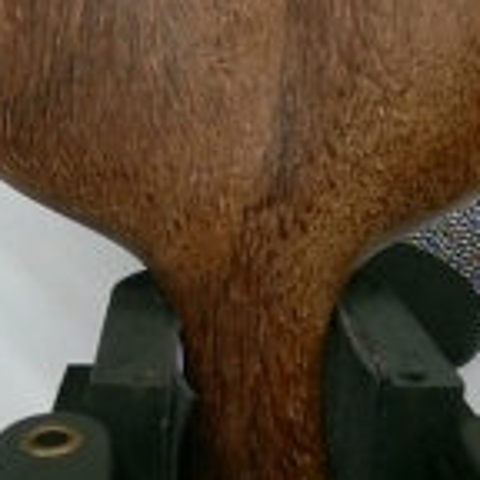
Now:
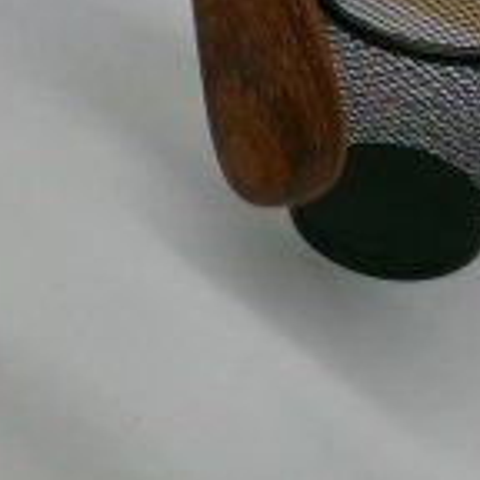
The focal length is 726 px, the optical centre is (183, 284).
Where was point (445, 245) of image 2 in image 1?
[447, 345]
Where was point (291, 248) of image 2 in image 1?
hidden
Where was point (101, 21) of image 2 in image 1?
hidden
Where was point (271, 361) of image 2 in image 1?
hidden
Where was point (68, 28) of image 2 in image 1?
hidden
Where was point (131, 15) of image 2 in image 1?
hidden
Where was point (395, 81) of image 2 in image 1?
hidden
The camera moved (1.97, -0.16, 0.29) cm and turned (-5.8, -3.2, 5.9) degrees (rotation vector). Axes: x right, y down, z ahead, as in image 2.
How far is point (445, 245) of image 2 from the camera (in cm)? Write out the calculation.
Same point in image 1: (447, 345)
Lens distortion: small
Without the rotation = (447, 345) rotated by (5.8, 3.2, -5.9) degrees = (495, 242)
Disparity in x = 495 − 445 = 50 px
Pixels from centre = 495 − 183 = 312 px
Depth = (focal length × move right − pixels from centre × move ahead) ÷ disparity = (726 × 1.97 − 312 × 0.29) ÷ 50 = (1430.22 − 90.48) ÷ 50 = 1339.74 ÷ 50 = 26.8 cm
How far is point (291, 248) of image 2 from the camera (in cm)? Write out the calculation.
Same point in image 1: hidden, so can't triangulate
Depth ≈ 29.2 cm
